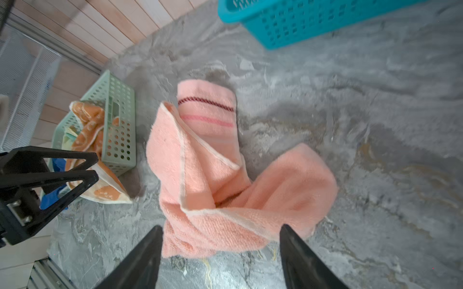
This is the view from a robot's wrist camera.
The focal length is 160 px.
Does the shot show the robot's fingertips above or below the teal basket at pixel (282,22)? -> below
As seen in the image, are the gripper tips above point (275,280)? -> yes
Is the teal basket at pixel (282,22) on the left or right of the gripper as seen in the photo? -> right
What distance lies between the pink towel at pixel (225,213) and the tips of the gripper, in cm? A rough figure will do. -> 7cm
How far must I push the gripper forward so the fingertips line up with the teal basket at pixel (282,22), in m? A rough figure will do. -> 0.19m
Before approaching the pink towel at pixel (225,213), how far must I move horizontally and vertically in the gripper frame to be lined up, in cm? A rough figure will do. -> 1cm right, then 5cm down
